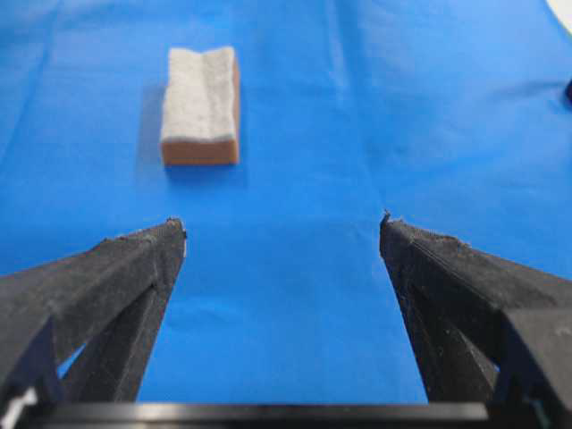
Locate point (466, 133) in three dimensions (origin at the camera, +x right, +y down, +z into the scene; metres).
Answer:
(0.153, -0.062, 0.456)

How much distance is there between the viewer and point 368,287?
0.363 m

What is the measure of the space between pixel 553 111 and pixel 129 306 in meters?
0.445

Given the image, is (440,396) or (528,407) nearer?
(528,407)

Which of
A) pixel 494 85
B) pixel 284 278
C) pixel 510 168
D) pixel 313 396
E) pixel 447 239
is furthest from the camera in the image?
pixel 494 85

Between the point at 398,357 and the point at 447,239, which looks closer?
the point at 447,239

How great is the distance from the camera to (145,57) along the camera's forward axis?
51.5 centimetres

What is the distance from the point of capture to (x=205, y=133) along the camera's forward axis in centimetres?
41.1

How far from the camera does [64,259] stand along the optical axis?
0.400 ft

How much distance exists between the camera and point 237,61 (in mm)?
514

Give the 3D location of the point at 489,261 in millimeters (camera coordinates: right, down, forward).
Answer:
(45, 11, 119)

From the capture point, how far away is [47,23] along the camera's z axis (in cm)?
54.0

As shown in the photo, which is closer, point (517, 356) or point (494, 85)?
point (517, 356)

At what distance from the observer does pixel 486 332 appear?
0.096 metres

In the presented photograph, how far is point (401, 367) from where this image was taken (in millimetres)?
328

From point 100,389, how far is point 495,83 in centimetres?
46.8

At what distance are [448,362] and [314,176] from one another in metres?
0.306

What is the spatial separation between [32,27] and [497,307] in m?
0.548

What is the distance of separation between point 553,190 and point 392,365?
192 mm

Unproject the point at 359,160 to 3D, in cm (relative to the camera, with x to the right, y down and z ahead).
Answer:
(6.4, -3.9, 43.7)

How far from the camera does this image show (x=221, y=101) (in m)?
0.430

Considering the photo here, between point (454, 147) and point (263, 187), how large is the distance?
0.155m

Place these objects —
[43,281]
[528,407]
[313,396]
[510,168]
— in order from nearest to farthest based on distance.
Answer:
[528,407] < [43,281] < [313,396] < [510,168]
